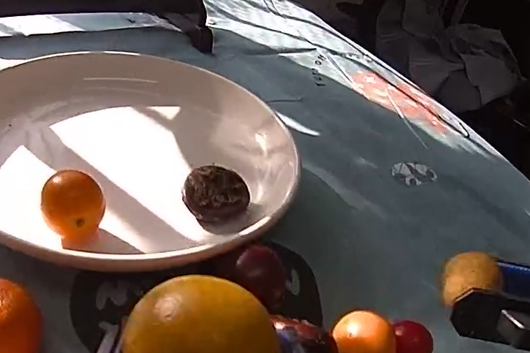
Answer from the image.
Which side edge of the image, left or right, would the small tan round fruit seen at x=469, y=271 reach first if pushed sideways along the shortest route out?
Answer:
Right
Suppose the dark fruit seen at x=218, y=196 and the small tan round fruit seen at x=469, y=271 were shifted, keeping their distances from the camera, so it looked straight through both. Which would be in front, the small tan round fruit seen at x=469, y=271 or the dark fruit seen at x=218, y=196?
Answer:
The small tan round fruit
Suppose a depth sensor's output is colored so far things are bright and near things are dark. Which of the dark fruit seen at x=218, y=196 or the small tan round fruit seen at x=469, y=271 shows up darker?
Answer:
The small tan round fruit
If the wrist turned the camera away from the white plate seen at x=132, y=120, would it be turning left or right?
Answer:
Right
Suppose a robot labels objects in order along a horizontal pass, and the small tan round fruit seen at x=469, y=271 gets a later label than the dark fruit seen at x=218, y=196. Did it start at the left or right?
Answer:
Left
